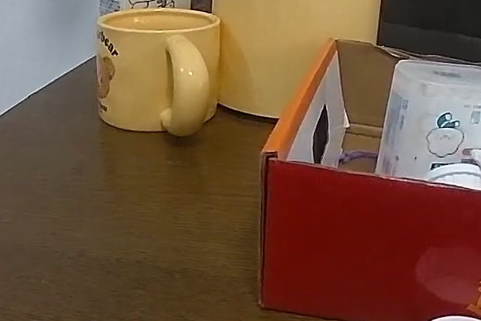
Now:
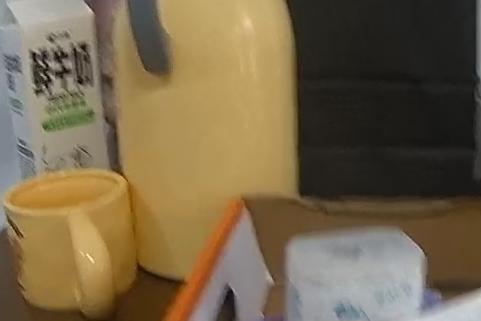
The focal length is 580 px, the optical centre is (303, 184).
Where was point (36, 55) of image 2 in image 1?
out of view
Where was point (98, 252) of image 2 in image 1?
[199, 70]
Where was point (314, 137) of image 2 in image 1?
[388, 14]
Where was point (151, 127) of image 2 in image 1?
out of view
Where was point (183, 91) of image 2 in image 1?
out of view
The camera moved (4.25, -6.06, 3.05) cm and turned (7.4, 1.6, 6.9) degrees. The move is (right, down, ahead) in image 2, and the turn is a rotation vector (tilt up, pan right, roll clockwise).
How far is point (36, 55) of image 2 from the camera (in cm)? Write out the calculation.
In image 1: out of view, so can't triangulate
Depth ≈ 44.9 cm
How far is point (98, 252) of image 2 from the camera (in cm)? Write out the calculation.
In image 1: (199, 70)
Lens distortion: too large to triangulate
Depth ≈ 34.1 cm
